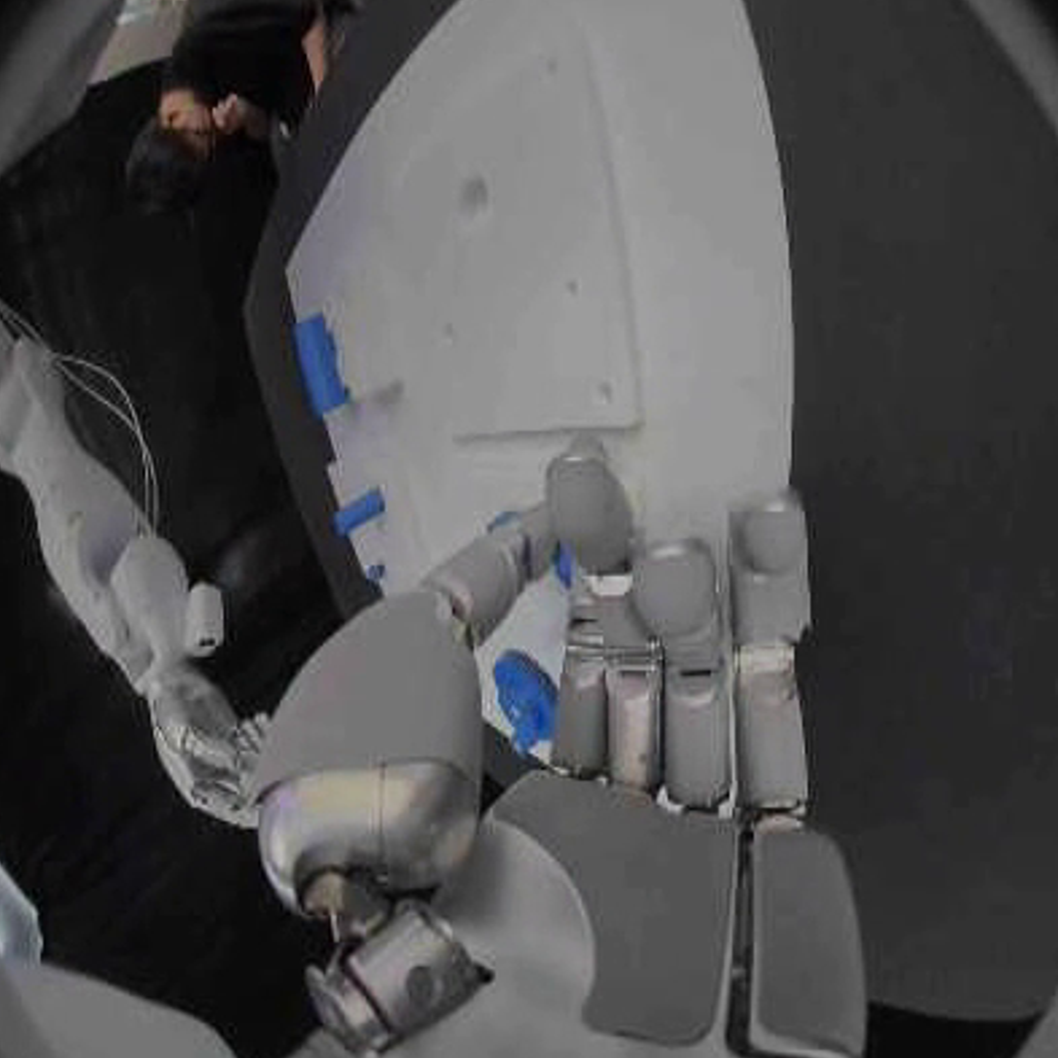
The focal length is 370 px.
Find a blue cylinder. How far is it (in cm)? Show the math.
Position in the image: (316, 367)
Endpoints: (307, 317), (333, 410)
Span in the image = sqrt((333 - 307)^2 + (410 - 317)^2) = 97 px
True span ≈ 6.2 cm
Distance from the camera = focal length * true span / span in the image = 370 * 6.2 / 97 = 23.6 cm
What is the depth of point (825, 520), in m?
0.098
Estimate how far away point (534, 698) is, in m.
0.227
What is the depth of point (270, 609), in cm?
77.4
